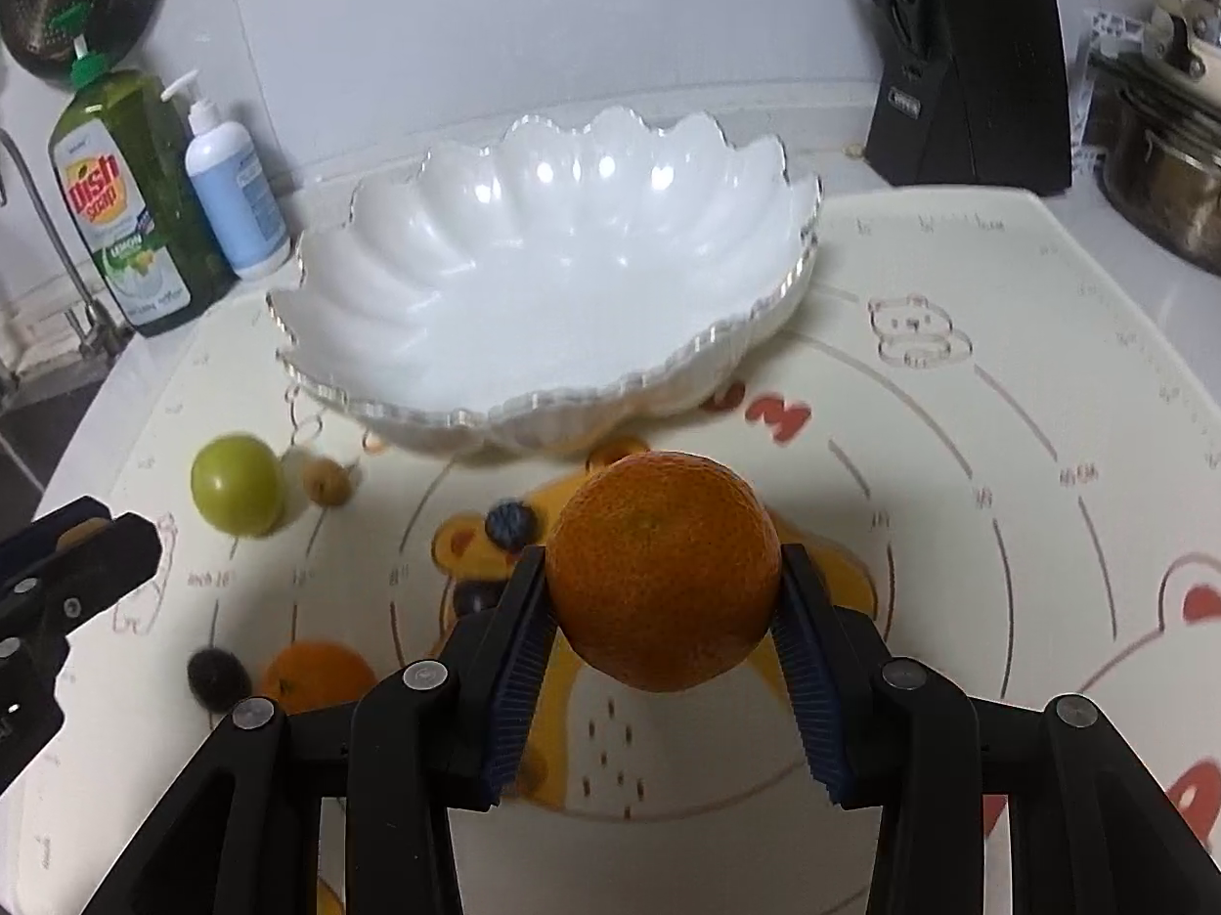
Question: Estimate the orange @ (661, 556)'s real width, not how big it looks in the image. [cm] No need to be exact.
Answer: 4 cm

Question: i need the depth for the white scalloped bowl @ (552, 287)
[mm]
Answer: 345 mm

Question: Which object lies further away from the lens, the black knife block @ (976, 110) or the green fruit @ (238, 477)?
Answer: The black knife block

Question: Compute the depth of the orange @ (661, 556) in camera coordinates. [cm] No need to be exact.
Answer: 10 cm

